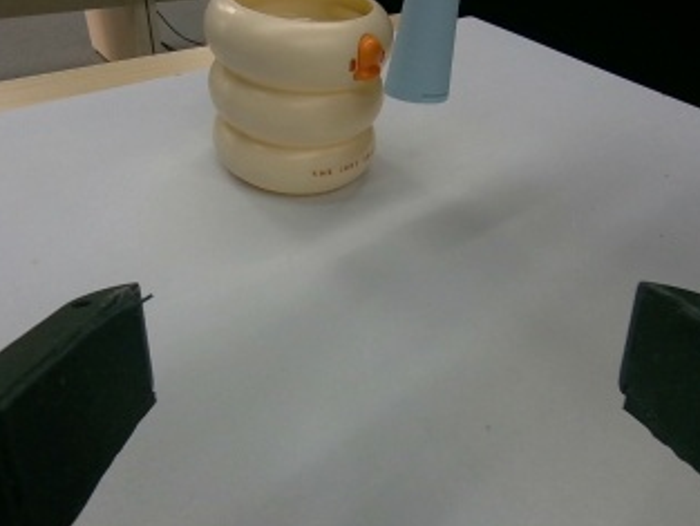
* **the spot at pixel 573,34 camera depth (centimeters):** 71.6
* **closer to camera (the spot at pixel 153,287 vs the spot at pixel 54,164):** spot at pixel 153,287
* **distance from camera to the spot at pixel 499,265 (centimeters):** 27.6
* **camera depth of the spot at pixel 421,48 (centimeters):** 22.0
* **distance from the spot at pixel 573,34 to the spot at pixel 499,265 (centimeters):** 60.6
